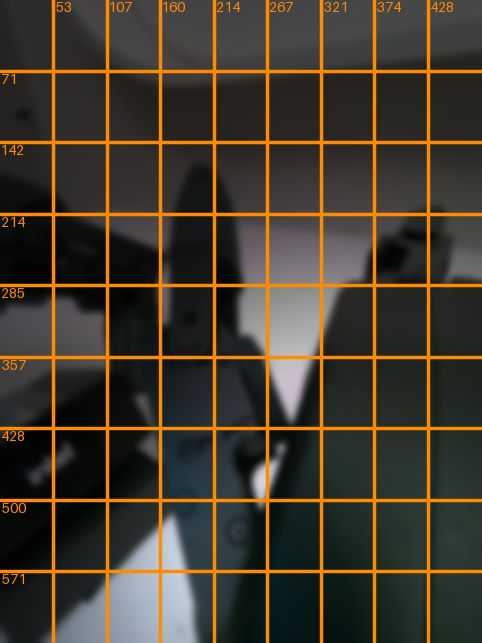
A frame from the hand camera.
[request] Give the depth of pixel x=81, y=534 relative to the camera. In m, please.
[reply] 0.175m
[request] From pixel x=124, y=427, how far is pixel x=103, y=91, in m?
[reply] 1.068m
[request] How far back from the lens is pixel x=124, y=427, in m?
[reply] 0.208m
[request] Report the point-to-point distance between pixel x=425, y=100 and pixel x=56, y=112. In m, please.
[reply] 1.023m
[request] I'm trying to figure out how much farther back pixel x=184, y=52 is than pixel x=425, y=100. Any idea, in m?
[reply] 0.214m
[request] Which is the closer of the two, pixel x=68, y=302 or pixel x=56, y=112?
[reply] pixel x=68, y=302
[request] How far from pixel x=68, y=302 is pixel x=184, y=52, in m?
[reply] 0.633m
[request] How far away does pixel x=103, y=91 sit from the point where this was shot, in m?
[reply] 1.015m
